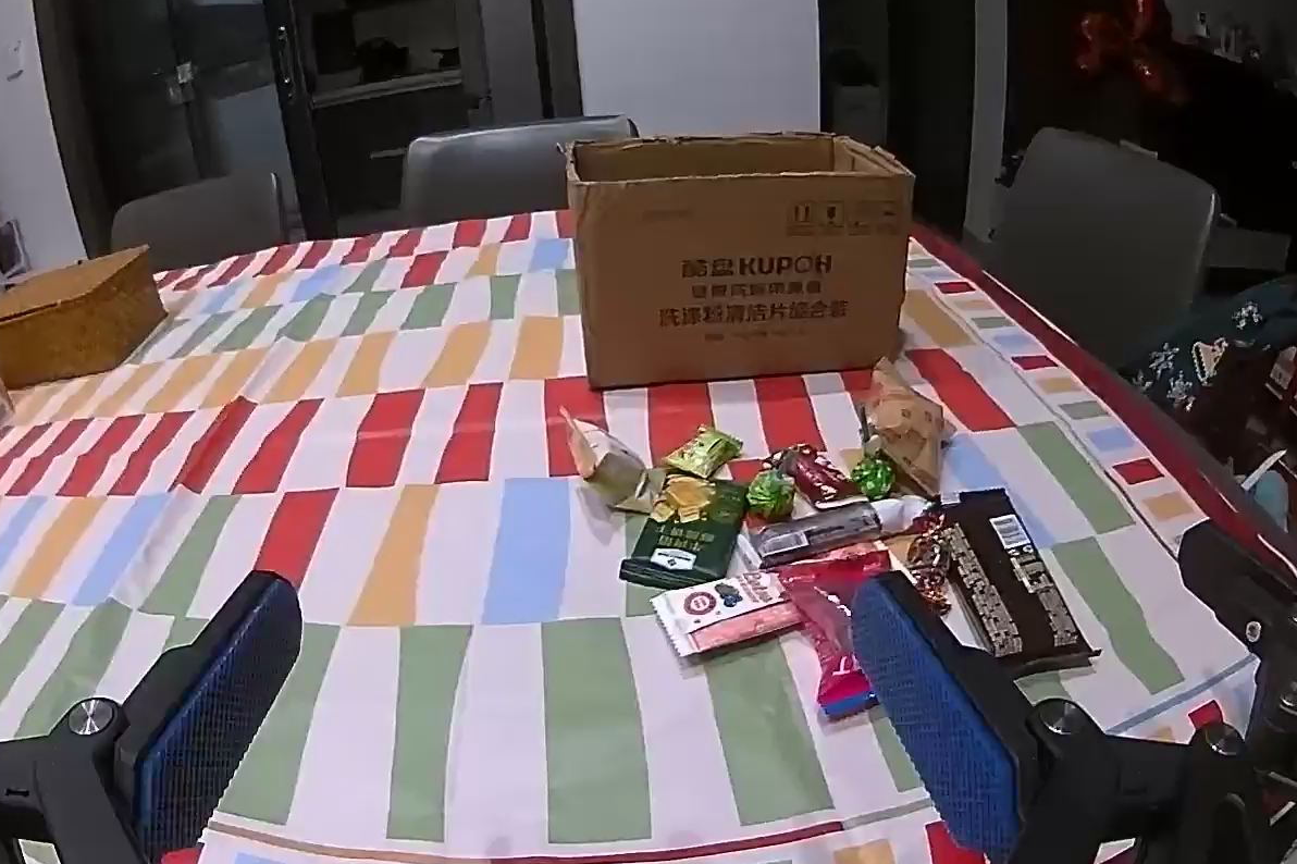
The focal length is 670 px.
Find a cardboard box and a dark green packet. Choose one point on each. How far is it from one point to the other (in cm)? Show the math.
Cardboard box: at (725, 257), depth ≈ 41.6 cm
Dark green packet: at (689, 547), depth ≈ 31.7 cm
Gap across the image ≈ 16.6 cm
Depth gap = 41.6 - 31.7 = 9.9 cm
Total distance = sqrt(gap across the image^2 + depth gap^2) = sqrt(16.6^2 + 9.9^2) = 19.3 cm
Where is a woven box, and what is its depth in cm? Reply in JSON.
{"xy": [72, 321], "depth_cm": 56.5}
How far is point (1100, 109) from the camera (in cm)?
195.8
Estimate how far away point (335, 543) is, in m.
0.356
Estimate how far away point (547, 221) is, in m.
0.834
